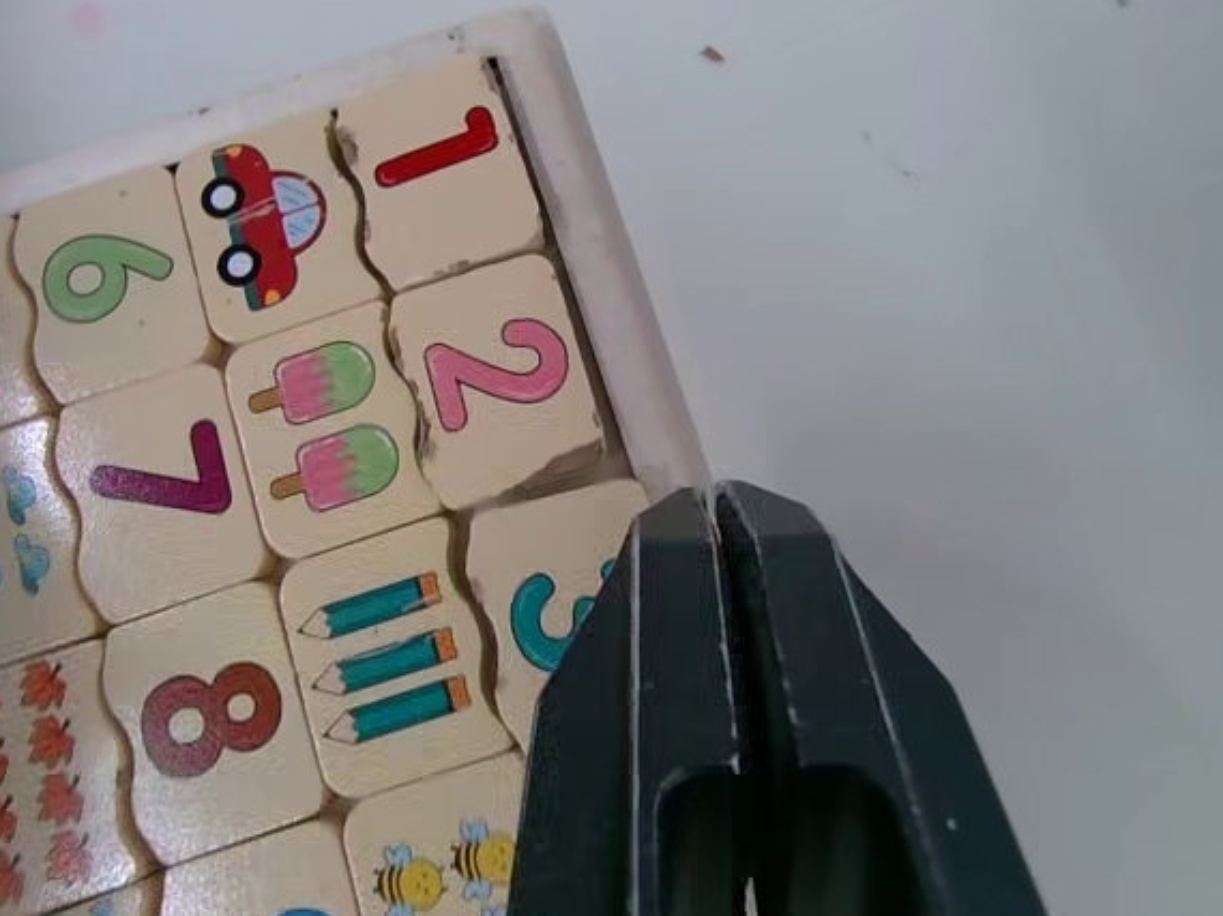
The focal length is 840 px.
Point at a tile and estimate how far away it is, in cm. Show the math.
Pixel: (382, 636)
Opposite edges: (358, 544), (421, 776)
Apparent size = √((421 − 358)² + (776 − 544)²) = 240 px
Physical size ≈ 3.5 cm
Depth = focal length × physical size ÷ apparent size = 840 × 3.5 ÷ 240 = 12.2 cm
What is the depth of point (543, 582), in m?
0.12
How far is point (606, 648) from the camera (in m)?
0.07
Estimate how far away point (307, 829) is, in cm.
12.1
